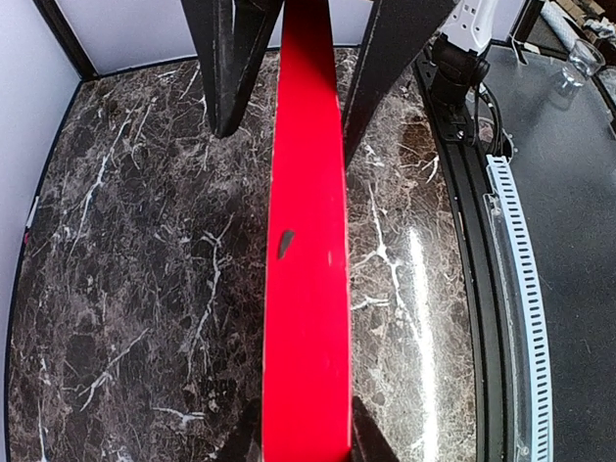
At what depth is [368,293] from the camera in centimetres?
41.2

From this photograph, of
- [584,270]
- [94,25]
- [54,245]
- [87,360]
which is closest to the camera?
[87,360]

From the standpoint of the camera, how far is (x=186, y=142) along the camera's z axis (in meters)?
0.51

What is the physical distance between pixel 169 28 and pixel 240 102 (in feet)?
2.16

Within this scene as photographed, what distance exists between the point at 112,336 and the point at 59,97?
0.54 metres

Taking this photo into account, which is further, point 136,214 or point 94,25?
point 94,25

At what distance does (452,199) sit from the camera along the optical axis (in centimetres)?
46.0

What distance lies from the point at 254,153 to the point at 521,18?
0.69 m

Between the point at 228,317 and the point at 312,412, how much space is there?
0.36m

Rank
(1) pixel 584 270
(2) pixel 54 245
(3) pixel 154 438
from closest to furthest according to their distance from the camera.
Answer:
(3) pixel 154 438
(1) pixel 584 270
(2) pixel 54 245

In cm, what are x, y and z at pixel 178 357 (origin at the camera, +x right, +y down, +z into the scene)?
(-16.3, 16.1, 38.3)

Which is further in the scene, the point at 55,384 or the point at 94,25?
the point at 94,25

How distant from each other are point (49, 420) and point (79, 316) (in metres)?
0.18

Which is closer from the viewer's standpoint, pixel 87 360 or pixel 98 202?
pixel 87 360

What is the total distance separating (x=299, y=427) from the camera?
0.216 feet

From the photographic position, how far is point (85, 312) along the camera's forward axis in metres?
0.40

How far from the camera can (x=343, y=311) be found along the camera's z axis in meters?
0.08

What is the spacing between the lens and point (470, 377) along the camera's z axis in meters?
0.37

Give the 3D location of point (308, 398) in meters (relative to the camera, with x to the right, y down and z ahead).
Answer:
(0.000, 0.037, 0.069)

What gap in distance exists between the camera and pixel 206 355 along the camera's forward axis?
38.5cm

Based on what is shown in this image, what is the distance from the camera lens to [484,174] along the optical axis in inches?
18.65

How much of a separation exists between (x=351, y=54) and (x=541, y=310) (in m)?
0.55

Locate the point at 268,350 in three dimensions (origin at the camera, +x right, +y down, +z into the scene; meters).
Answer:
(-0.009, 0.027, 0.073)
